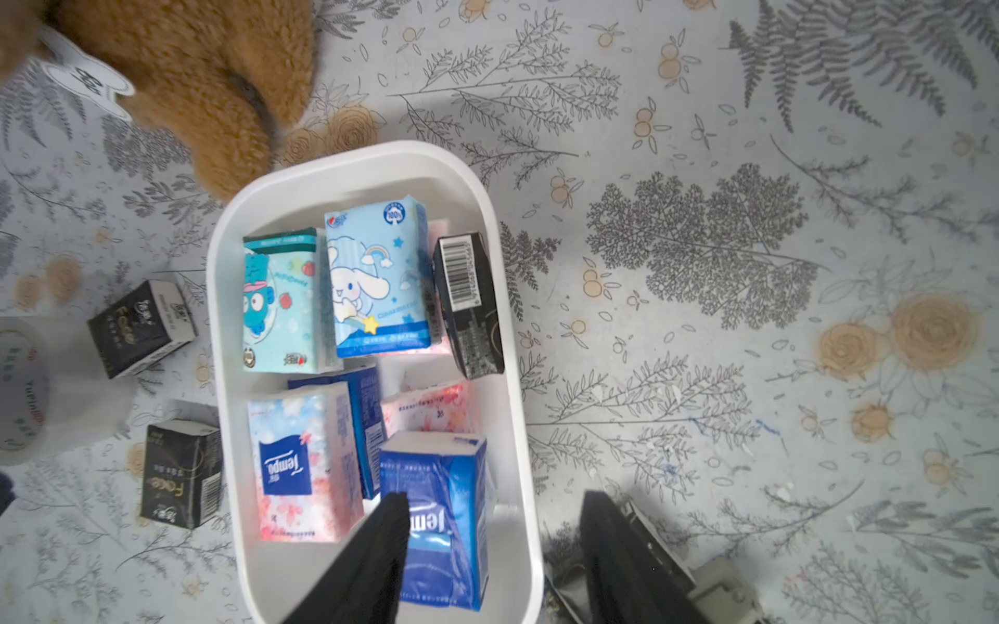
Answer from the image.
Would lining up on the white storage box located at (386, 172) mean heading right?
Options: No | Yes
No

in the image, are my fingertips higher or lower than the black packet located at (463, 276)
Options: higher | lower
lower

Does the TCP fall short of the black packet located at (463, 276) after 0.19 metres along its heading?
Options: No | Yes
No

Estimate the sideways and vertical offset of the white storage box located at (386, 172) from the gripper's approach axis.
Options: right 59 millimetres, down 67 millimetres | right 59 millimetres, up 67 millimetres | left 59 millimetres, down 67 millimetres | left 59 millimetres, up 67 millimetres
left 59 millimetres, up 67 millimetres

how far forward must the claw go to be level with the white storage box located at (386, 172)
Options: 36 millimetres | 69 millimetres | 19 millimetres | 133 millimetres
133 millimetres

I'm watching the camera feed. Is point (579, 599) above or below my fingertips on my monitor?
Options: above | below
below

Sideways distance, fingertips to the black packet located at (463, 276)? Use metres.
Left 0.016 metres

